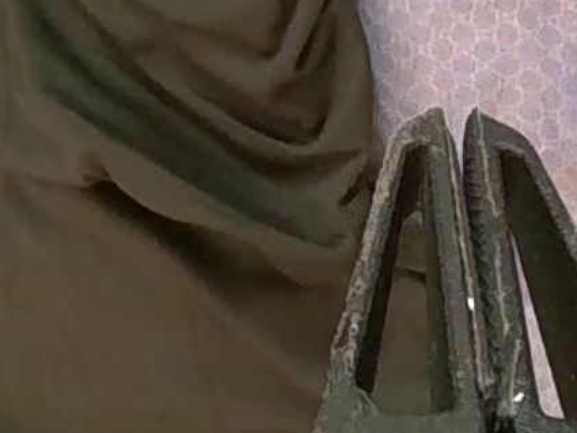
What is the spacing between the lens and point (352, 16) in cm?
25.3

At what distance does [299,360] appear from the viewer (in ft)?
0.942

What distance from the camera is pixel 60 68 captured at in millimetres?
299

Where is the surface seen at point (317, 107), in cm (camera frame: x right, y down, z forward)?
(0.9, -3.3, 25.8)

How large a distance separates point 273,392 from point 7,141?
0.132 metres

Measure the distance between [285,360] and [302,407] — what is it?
2.2cm

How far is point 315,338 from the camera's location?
0.948 ft

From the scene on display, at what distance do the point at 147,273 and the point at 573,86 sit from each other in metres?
0.163

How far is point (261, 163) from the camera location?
0.904ft

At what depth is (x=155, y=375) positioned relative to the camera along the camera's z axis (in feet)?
1.088

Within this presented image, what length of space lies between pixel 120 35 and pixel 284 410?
13.6 centimetres

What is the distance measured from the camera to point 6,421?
1.274 ft

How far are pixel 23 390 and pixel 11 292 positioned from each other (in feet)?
0.140

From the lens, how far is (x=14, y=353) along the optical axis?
14.72 inches

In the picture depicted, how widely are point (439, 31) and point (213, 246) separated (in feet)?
0.369

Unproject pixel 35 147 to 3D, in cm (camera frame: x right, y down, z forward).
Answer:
(-8.7, -2.5, 31.5)

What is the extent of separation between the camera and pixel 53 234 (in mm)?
340

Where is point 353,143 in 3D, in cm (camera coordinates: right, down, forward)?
(2.0, -2.2, 25.6)
